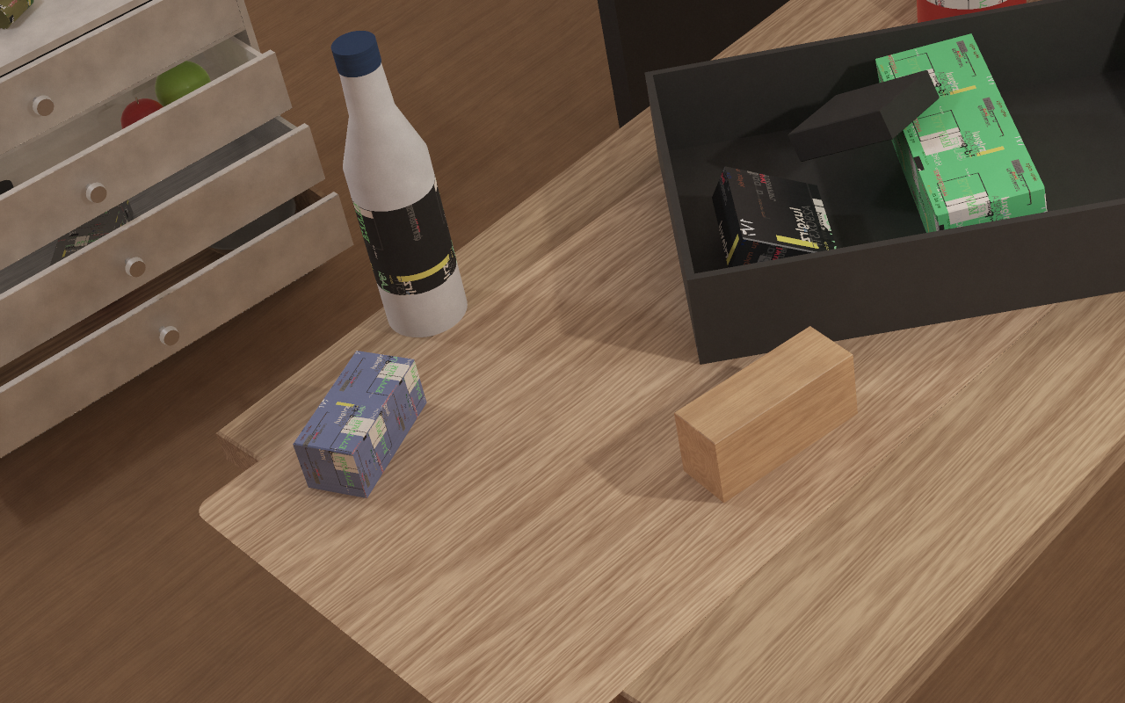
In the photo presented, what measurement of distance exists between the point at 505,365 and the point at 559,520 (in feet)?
0.53

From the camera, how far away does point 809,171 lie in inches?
54.98

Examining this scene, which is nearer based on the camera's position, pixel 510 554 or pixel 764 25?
pixel 510 554

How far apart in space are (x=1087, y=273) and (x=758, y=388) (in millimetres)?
254

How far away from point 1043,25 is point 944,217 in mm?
261

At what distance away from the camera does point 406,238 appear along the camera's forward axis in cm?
126.9

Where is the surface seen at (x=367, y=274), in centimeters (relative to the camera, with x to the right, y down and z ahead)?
(-30.3, -12.0, 285.3)

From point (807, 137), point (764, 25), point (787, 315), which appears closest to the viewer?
point (787, 315)

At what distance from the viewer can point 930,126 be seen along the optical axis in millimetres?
1296

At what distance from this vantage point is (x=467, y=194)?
2972 millimetres

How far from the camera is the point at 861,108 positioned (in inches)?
51.14

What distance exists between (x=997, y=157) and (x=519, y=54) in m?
2.09

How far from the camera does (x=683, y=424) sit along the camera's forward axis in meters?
1.15

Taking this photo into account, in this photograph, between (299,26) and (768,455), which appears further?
(299,26)

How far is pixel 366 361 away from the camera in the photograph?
125.1cm

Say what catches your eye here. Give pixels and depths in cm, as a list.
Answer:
- bottle (396, 199): 124.8 cm

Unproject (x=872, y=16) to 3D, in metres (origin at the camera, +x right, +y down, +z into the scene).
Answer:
(0.263, -0.284, 1.553)

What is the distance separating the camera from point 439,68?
10.761 ft
